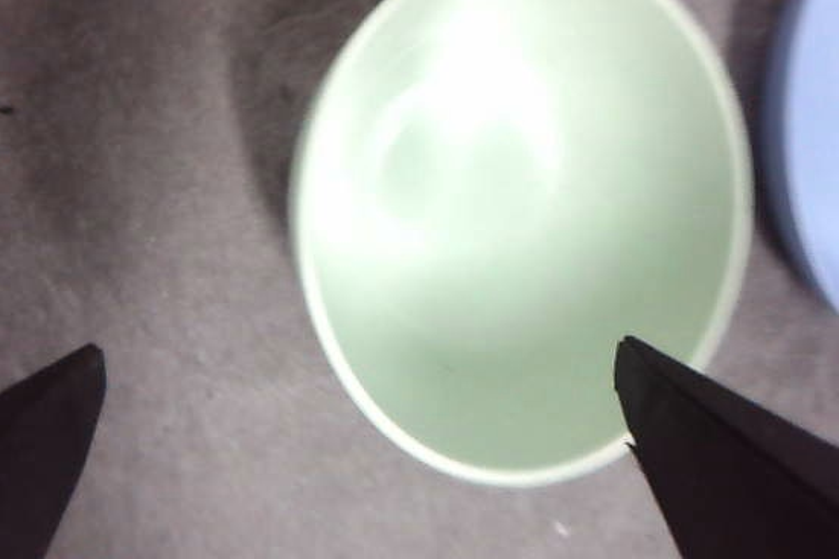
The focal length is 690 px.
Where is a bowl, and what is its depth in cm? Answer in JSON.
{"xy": [519, 210], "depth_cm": 22.8}
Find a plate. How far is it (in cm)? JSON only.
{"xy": [809, 148], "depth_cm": 27.6}
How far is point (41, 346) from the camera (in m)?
0.184
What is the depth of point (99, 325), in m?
0.189
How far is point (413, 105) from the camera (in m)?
0.214
